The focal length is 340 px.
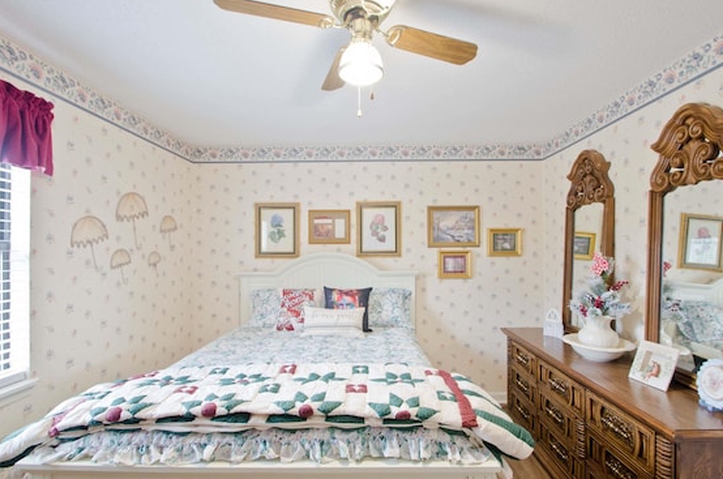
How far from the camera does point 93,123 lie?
7.24 ft

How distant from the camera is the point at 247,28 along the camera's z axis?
1542 mm

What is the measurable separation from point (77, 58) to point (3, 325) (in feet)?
4.67

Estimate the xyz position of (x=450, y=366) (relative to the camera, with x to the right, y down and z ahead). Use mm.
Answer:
(872, 1230, 3281)

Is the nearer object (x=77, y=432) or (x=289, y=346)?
(x=77, y=432)

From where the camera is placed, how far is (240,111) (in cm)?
251

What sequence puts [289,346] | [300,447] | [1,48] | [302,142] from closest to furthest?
1. [300,447]
2. [1,48]
3. [289,346]
4. [302,142]

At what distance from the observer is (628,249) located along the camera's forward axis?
2150 millimetres

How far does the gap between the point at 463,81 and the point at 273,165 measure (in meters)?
2.04

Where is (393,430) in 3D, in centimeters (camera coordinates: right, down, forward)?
(13, 79, 141)

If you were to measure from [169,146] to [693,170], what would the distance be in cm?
367

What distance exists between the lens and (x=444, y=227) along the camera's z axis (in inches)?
131

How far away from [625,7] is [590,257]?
168cm

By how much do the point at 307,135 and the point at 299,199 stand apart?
657 millimetres

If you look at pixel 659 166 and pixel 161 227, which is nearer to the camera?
pixel 659 166

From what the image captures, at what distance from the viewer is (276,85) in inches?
82.2

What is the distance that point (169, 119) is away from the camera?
2.68 metres

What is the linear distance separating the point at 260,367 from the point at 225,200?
2054 millimetres

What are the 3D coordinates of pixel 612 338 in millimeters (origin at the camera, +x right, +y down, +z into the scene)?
(1492, 588, 1983)

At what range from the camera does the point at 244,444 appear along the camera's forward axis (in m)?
1.40

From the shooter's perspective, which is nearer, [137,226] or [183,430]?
[183,430]

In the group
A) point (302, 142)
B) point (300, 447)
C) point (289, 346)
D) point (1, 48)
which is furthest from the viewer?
point (302, 142)

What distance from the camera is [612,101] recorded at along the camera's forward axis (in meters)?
2.26
